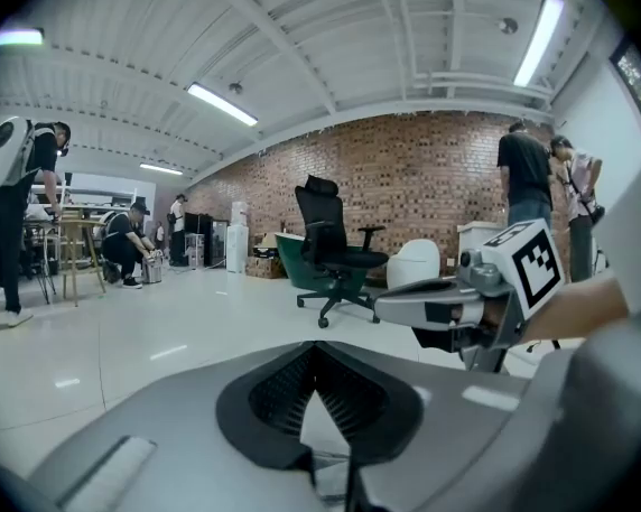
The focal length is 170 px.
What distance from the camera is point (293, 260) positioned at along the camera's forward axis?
191.8cm

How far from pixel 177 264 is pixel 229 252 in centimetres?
177.2

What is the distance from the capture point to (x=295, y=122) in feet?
8.650

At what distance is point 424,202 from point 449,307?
218.4 centimetres

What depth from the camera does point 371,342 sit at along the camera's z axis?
812mm

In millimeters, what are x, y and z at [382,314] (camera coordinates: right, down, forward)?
(65, 61, 166)

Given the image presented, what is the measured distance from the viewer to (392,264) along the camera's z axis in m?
1.457

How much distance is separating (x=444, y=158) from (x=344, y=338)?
2.347m

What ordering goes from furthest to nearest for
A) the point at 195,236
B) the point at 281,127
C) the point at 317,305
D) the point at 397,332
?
the point at 195,236 → the point at 281,127 → the point at 317,305 → the point at 397,332

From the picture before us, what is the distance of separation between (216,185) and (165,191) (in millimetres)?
2538

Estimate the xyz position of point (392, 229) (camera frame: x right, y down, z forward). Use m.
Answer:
(0.905, -0.341, 2.031)

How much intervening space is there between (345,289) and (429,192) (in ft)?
5.364

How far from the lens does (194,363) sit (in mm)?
523

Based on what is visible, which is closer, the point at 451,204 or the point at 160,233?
the point at 451,204

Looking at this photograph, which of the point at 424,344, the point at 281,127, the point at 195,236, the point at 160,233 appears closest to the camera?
the point at 424,344

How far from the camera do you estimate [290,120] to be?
8.655 feet

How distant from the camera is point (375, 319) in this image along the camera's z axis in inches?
41.19

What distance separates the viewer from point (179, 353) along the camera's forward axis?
558 mm

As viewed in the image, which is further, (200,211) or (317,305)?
(200,211)

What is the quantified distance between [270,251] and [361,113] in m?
2.486

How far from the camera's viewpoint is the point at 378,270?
2.124 metres

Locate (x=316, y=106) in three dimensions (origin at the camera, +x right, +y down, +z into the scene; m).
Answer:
(-0.054, -2.521, 2.352)

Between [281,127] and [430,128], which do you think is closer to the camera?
[430,128]
